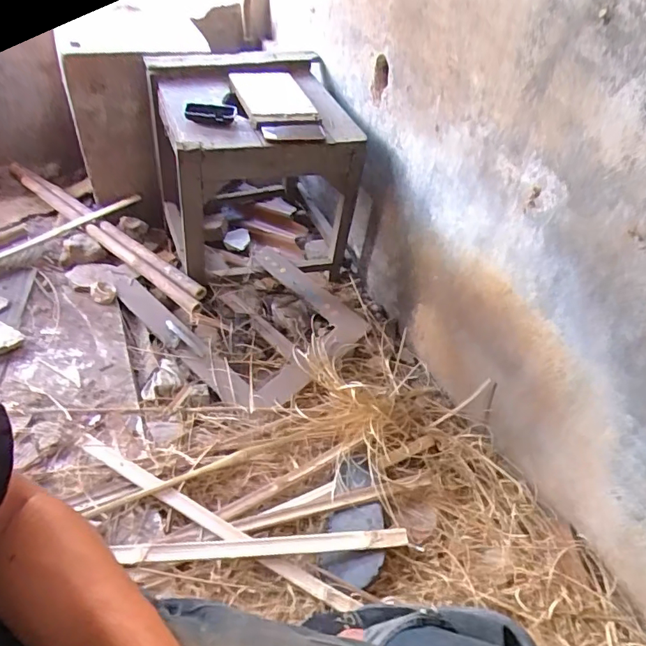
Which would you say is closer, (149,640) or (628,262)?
(149,640)

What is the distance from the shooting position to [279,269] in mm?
1314

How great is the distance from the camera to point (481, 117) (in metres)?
0.869

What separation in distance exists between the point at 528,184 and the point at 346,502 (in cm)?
61.7

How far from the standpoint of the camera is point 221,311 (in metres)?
1.234

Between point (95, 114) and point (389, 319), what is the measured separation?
1011mm

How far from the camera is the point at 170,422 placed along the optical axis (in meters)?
1.007

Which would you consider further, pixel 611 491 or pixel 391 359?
pixel 391 359

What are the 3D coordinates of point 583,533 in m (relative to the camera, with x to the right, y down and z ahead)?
(0.448, 0.362, 0.854)

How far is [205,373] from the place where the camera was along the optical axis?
1121 mm

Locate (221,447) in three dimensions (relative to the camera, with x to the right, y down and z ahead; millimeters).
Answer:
(-200, 245, 975)

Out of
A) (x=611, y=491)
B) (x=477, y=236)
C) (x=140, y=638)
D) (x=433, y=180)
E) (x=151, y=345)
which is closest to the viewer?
(x=140, y=638)

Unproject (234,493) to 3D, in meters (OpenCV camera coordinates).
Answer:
(-0.166, 0.320, 0.934)

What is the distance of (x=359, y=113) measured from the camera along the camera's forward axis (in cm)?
123.4

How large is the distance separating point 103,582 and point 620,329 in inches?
27.10

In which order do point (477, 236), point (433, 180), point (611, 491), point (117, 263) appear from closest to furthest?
point (611, 491), point (477, 236), point (433, 180), point (117, 263)

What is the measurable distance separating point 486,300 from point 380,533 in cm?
46.6

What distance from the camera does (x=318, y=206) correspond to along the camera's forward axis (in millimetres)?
1522

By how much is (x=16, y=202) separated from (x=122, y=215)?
13.62 inches

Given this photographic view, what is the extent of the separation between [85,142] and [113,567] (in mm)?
1387

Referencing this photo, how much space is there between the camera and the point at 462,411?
1032mm

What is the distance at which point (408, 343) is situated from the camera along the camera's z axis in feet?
4.004
